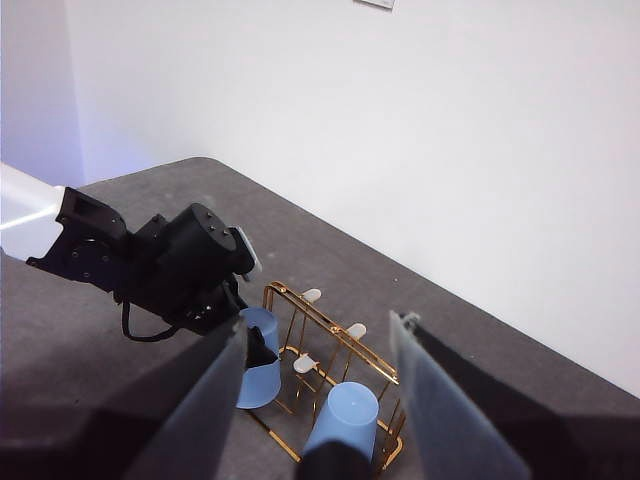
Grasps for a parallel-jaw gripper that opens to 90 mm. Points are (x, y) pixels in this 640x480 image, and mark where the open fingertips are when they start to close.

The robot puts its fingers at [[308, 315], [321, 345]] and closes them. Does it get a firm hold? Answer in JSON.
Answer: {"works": false, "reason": "too_narrow"}

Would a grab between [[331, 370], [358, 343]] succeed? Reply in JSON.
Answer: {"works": true}

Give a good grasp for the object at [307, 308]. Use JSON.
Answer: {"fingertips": [[301, 340], [332, 318]]}

